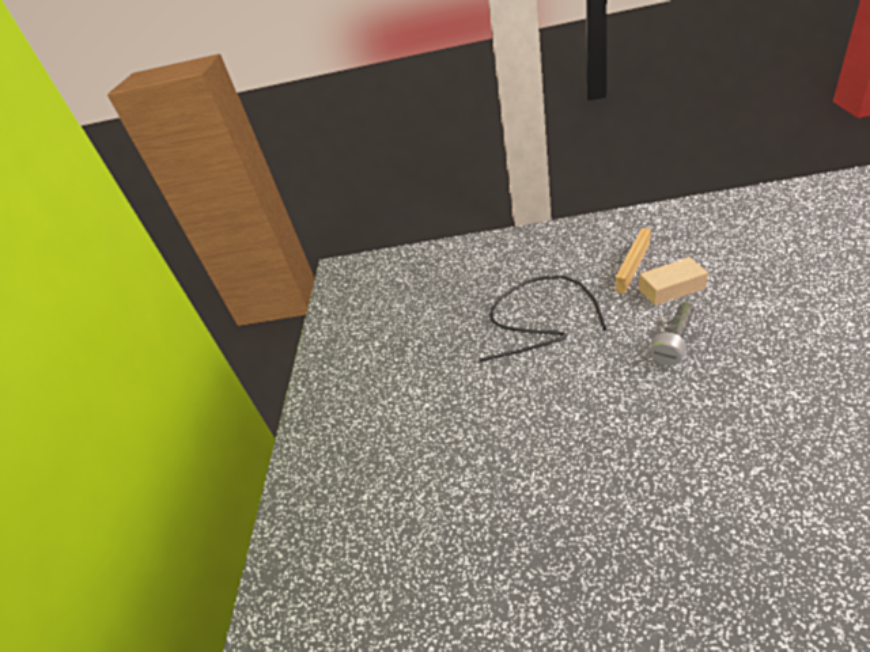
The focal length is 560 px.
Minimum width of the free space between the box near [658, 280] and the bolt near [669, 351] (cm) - 2.5 centimeters
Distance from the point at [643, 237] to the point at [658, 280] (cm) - 8.5 centimeters
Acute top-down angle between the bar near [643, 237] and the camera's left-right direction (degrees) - 59°
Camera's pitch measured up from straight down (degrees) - 49°
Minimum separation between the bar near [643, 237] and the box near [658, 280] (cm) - 1.2 centimeters
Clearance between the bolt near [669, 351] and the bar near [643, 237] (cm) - 6.5 centimeters
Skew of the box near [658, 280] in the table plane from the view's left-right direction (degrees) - 16°
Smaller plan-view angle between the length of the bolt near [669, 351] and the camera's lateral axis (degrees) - 57°
